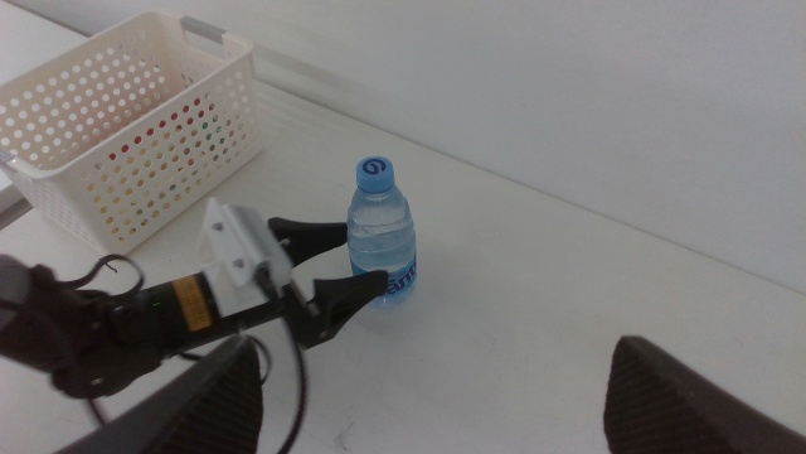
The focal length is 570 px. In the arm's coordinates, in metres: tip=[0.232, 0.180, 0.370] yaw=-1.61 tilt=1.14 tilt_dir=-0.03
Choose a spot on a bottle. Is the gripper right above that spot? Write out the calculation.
Bottle: at (382, 233)
Going straight down, the gripper lands: below the picture
Error right in the picture ≈ -0.030 m
Error up in the picture ≈ 0.286 m
Picture right, in the arm's axes = (cos(yaw), sin(yaw)) = (cos(-1.61), sin(-1.61)) = (-0.039, -0.999)
Picture up, in the arm's axes = (-sin(yaw), cos(yaw)) = (0.999, -0.039)
Move = error right × picture right + error up × picture up = -0.030 × (-0.039, -0.999) + 0.286 × (0.999, -0.039) = (0.287, 0.019) m
Target = tip + move = (0.232, 0.180) + (0.287, 0.019) = (0.519, 0.199) m
Distance to move = √(0.287² + 0.019²) = 0.288 m
Lined up (within 0.02 m)? 0.288 ≥ 0.02, so no
